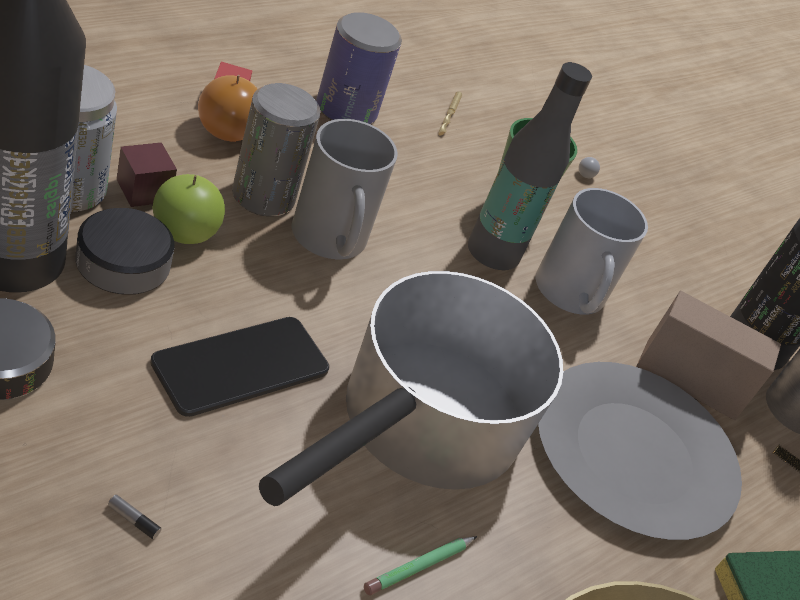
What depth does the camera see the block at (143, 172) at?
1030 millimeters
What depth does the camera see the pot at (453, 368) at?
1016 millimeters
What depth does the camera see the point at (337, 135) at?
1065 millimeters
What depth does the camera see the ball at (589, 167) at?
1291 millimeters
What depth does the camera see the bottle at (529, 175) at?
1057 millimeters
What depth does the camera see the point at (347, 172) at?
1007 millimeters
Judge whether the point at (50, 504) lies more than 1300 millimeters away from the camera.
no
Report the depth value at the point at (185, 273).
1011 millimeters
